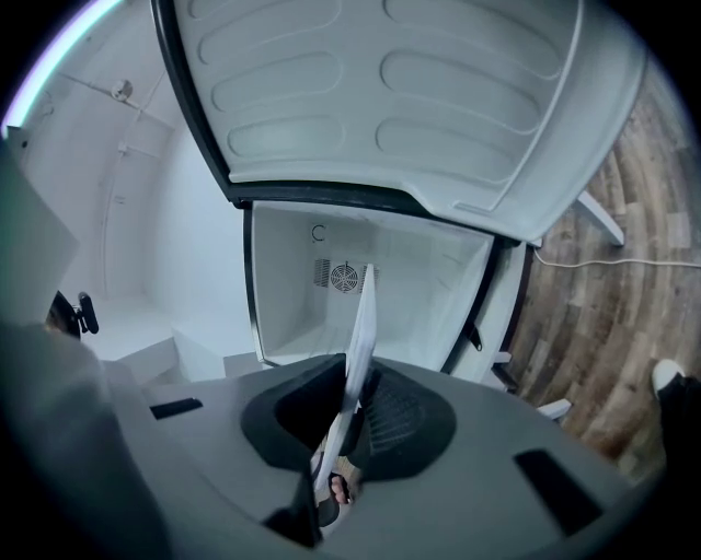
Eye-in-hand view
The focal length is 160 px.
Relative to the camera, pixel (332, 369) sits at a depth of 88mm.
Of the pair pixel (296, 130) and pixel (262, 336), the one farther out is pixel (262, 336).
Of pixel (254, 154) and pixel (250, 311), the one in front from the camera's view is pixel (254, 154).
